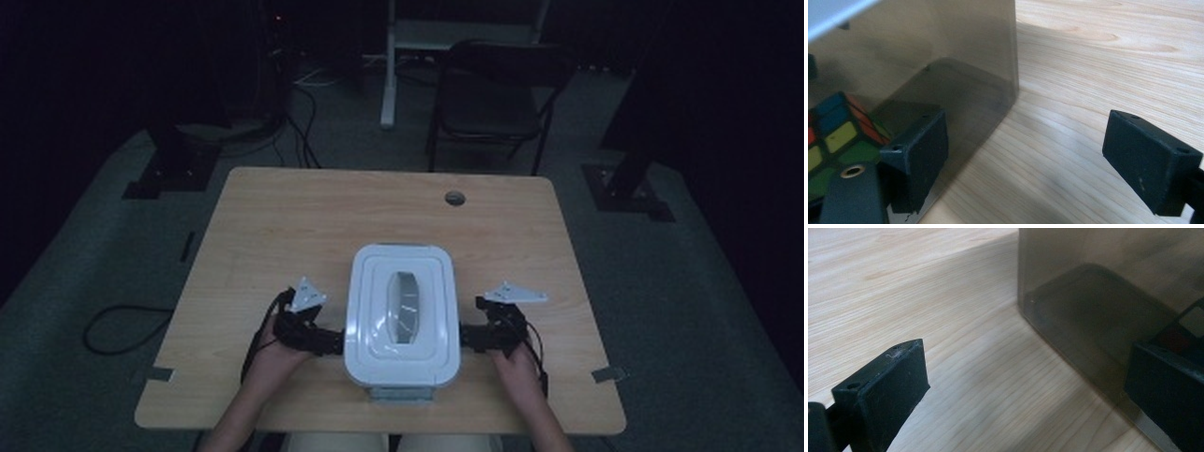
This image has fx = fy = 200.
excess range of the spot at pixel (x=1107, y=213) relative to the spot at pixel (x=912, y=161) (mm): 53
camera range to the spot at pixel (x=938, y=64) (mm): 96
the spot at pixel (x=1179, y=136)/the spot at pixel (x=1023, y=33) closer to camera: spot at pixel (x=1179, y=136)
